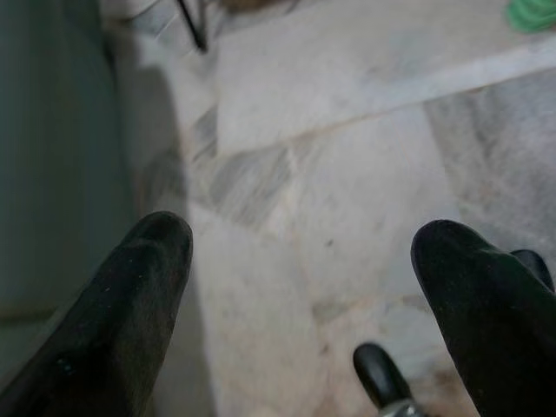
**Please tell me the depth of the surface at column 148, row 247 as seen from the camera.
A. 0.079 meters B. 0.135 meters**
A

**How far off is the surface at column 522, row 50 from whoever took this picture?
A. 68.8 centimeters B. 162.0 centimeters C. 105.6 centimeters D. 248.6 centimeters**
A

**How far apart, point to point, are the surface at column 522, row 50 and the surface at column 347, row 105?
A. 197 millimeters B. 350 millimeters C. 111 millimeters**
B

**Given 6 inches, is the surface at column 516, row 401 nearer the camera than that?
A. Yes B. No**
A

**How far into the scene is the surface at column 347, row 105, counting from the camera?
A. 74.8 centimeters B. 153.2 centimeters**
A

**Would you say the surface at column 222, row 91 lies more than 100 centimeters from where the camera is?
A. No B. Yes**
A

